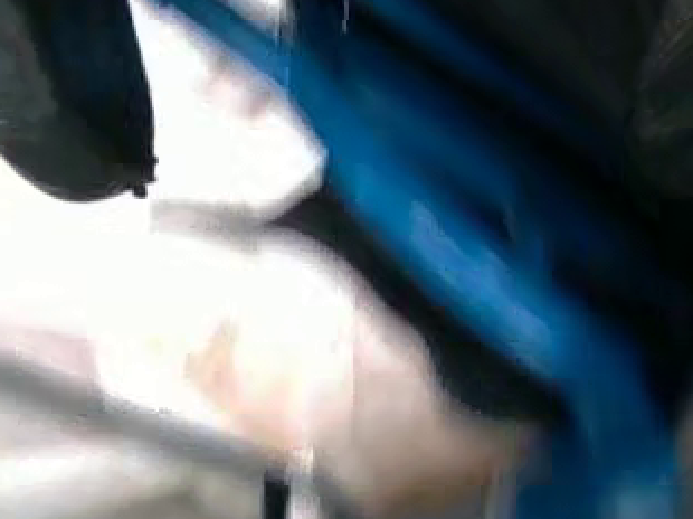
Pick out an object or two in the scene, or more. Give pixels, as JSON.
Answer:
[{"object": "blue hanger", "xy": [528, 305]}]

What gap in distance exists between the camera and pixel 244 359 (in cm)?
113.3

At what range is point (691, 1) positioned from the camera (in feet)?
0.271

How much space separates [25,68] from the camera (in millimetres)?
69

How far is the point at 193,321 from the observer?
3.589 ft

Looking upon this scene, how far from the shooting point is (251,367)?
3.745 feet
